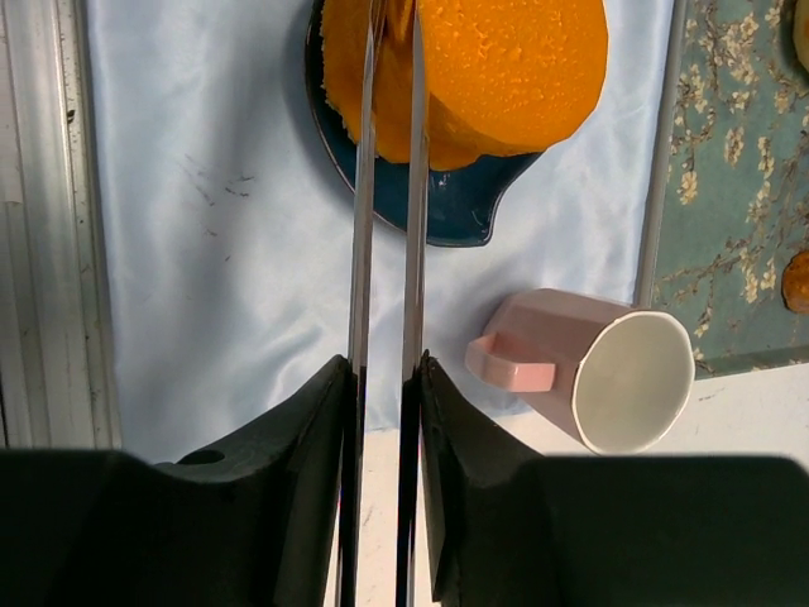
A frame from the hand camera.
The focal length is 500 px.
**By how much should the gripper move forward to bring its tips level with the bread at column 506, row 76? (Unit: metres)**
0.105 m.

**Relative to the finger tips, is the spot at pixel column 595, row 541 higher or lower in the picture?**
Lower.

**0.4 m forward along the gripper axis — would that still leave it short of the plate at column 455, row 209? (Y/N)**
N.

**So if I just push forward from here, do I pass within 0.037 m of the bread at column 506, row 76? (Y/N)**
N.

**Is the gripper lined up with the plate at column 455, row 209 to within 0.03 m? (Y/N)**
N.

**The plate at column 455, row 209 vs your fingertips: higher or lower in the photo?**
Higher.

